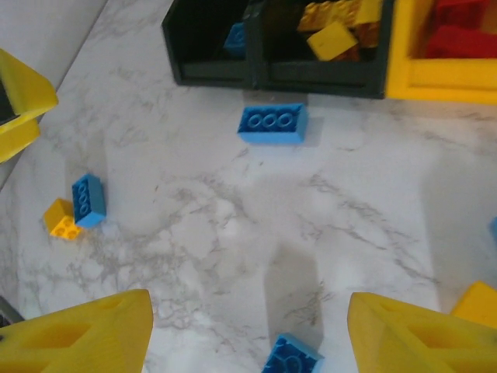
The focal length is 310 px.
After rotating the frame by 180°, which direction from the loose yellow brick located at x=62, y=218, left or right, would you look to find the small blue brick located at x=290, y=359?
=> Left
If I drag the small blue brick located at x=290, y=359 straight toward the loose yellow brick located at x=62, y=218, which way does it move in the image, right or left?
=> Left
